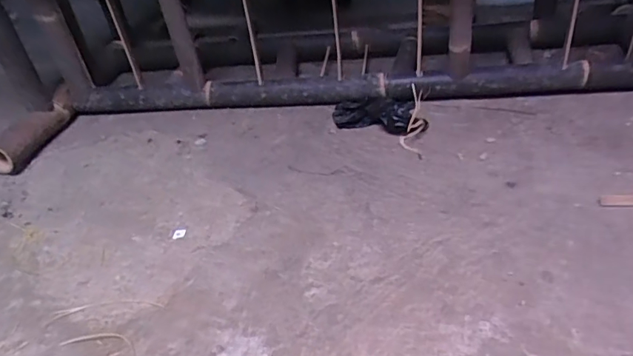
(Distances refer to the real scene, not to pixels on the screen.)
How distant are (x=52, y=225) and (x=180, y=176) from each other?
28.5 cm

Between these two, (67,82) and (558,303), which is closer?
(558,303)

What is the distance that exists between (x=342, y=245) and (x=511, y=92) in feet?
2.246

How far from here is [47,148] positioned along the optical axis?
4.510 ft

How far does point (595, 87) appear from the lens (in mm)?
1261

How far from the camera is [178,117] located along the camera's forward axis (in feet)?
4.458

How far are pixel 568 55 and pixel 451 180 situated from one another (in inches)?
25.33

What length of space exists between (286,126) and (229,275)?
0.499 m

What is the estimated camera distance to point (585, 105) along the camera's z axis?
4.019 ft

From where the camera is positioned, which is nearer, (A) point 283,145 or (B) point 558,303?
(B) point 558,303

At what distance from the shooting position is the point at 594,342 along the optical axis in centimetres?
70.0

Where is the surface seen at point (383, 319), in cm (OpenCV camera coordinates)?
(10.9, 22.8, 78.1)

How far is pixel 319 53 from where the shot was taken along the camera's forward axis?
1.498m

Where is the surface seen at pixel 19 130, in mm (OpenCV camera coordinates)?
(-759, -121, 1292)

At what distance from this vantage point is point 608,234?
0.876m

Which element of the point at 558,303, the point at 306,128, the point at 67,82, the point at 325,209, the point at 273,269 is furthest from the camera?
the point at 67,82

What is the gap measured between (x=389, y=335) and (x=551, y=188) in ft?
1.672

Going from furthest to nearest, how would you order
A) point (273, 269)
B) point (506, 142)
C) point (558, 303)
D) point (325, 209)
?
point (506, 142) > point (325, 209) > point (273, 269) > point (558, 303)

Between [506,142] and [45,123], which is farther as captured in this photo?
[45,123]

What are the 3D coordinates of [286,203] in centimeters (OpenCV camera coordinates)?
(-6.5, 5.6, 105.9)

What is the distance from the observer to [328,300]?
82.4 centimetres

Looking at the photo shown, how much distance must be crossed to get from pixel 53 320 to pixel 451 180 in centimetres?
80.6

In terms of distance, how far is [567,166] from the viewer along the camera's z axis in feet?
3.456
